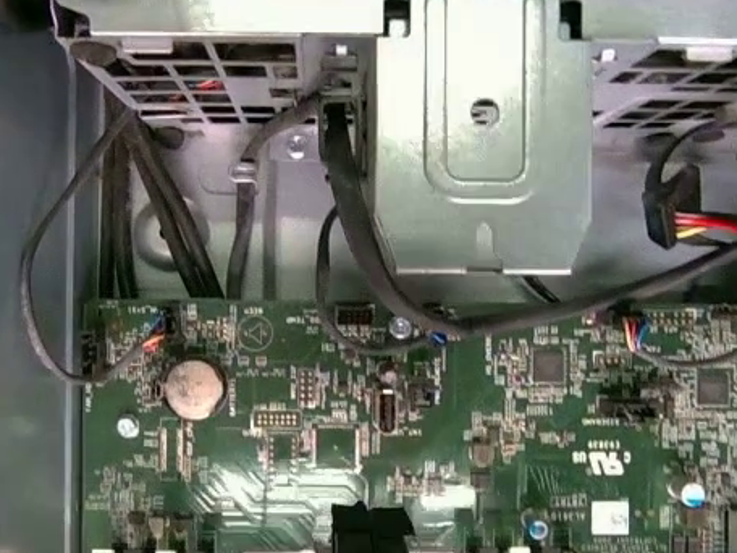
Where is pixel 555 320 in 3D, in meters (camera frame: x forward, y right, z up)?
(0.229, 0.065, -0.016)

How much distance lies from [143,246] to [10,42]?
86 millimetres

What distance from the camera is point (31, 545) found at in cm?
18.3

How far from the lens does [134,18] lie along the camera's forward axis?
0.139 metres

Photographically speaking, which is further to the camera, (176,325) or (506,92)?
(176,325)

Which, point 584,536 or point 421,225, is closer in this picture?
point 421,225

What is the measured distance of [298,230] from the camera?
0.236 meters

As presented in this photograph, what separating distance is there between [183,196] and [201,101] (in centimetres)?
4.9

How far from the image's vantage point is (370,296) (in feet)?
0.768

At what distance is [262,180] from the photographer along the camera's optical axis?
9.28 inches

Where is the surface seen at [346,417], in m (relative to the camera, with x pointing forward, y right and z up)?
(0.223, -0.008, -0.049)

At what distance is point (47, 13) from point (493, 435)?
7.61 inches

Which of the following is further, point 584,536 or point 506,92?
point 584,536

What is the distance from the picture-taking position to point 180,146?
0.235 meters

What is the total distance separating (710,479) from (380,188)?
0.174 m

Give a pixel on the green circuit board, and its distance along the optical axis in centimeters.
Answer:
(479,417), 22.7 centimeters

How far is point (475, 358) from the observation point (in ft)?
0.744

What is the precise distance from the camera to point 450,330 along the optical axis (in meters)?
0.199
